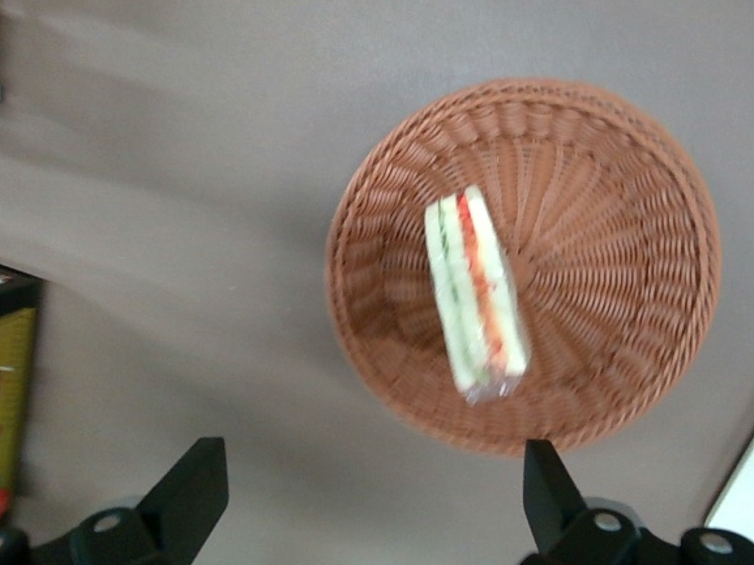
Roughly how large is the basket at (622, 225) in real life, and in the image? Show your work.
Actual span ≈ 28.8 cm
Edges: (328, 267), (719, 267)
Span in pixels = 719 − 328 = 391 px
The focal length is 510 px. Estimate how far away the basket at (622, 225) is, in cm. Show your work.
Distance = focal length × actual span ÷ span in pixels = 510 × 28.8 ÷ 391 = 37.6 cm
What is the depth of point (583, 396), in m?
0.425
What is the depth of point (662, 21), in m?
0.378
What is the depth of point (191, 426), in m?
0.493
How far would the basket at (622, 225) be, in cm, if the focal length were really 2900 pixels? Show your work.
Distance = focal length × actual span ÷ span in pixels = 2900 × 28.8 ÷ 391 = 213.6 cm
